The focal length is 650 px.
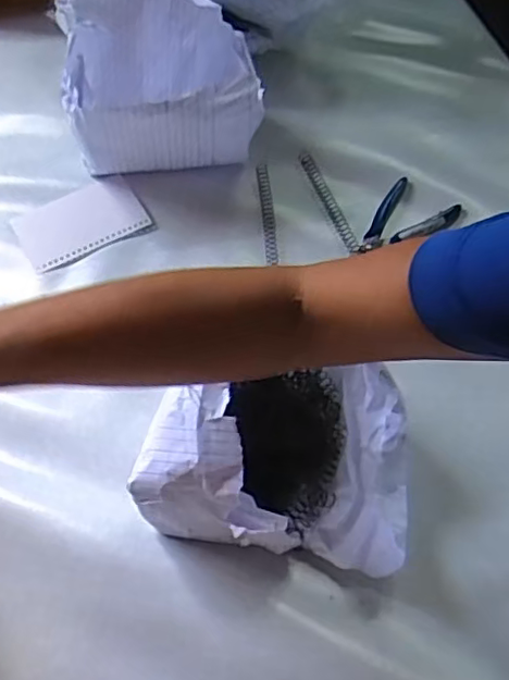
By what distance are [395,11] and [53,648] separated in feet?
2.92

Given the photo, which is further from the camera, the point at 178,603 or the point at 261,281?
the point at 178,603

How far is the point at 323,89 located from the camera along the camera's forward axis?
2.644 feet

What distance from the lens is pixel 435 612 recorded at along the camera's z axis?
1.547 feet

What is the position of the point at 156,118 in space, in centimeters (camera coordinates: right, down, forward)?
(-9.5, -21.3, 61.8)

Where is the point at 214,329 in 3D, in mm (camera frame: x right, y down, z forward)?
(-21, -6, 339)

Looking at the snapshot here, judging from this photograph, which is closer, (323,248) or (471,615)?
(471,615)

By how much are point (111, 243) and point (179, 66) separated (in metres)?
0.23

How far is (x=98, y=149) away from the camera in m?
0.65

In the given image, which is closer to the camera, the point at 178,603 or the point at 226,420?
the point at 226,420

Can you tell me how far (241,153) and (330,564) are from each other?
43.7 cm

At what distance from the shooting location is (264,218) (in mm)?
697

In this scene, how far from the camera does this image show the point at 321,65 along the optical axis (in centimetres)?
82.5

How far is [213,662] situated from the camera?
1.449ft

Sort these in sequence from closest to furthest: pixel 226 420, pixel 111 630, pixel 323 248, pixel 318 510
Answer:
pixel 226 420
pixel 111 630
pixel 318 510
pixel 323 248

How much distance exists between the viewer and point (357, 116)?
78.7 cm

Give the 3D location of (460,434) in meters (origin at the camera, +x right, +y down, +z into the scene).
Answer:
(0.169, 0.078, 0.540)

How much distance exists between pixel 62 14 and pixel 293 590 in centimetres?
72.2

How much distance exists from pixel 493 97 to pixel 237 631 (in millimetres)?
695

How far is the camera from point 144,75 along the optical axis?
2.384 ft

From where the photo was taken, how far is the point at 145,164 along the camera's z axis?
2.252 feet

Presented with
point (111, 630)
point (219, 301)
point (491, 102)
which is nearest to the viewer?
point (219, 301)

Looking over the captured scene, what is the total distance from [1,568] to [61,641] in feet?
0.24
